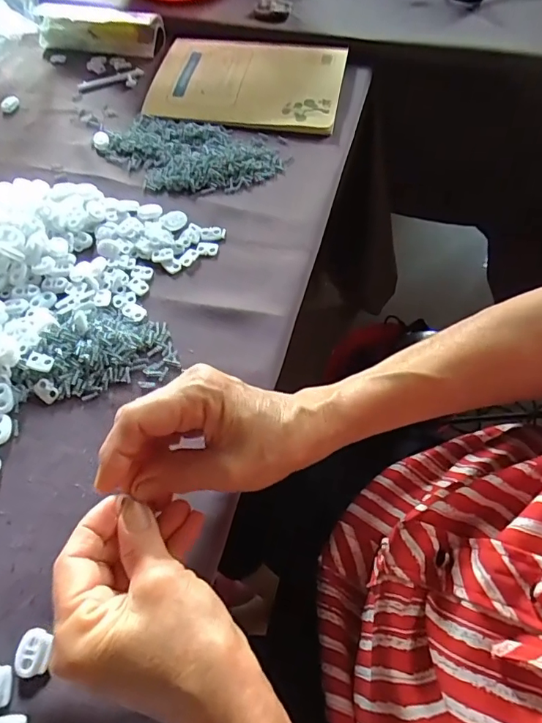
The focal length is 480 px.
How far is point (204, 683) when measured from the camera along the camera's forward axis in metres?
0.19

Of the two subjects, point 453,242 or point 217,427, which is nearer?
point 217,427

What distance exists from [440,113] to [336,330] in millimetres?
482

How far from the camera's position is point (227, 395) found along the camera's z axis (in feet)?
0.81

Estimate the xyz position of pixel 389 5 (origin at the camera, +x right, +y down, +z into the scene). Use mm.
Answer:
(151, -455, 599)

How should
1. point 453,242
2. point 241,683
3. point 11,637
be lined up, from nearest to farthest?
point 241,683 < point 11,637 < point 453,242

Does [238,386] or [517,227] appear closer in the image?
[238,386]

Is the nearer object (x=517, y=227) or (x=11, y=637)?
(x=11, y=637)

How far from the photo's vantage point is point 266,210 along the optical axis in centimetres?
43.8

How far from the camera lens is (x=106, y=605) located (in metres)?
0.21

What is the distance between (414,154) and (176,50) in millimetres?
312

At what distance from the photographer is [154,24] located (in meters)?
0.57

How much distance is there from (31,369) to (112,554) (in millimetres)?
166

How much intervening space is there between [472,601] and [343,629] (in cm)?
12.8

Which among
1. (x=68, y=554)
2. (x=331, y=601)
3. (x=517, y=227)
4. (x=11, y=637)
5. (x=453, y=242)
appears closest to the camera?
(x=68, y=554)

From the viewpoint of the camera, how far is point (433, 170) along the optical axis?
61.2 centimetres

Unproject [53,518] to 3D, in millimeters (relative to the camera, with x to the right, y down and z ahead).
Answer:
(-138, 99, 309)

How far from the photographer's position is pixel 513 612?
0.826 feet

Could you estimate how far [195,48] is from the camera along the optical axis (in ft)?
1.85

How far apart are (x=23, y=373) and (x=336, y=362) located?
2.496 ft

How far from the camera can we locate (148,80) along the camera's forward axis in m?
0.54

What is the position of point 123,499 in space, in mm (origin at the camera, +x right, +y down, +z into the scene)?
(-78, 72, 256)

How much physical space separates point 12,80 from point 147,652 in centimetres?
63.0
